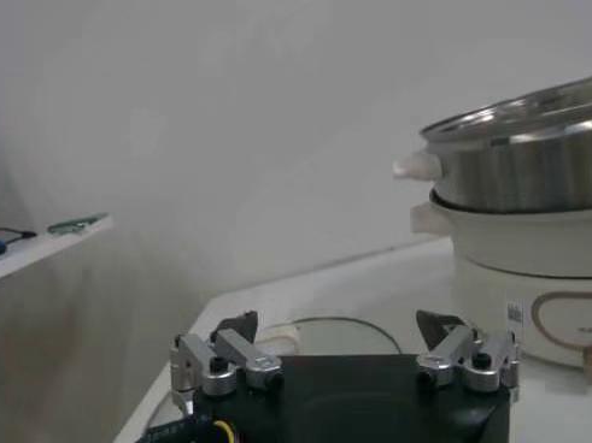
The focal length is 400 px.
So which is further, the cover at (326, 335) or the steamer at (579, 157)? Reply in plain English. Of the two, the cover at (326, 335) and the steamer at (579, 157), the farther is the cover.
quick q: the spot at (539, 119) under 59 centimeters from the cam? Yes
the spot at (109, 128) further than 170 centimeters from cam No
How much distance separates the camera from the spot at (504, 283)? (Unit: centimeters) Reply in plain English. Seen from the camera, the spot at (504, 283) lies at a depth of 33.5 centimeters.
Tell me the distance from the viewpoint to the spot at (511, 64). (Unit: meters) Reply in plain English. The distance between the lens and the spot at (511, 64) is 0.636 meters.
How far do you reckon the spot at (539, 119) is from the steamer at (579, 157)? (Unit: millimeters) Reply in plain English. The vector from the spot at (539, 119) to the steamer at (579, 157) has a length of 37 millimeters.
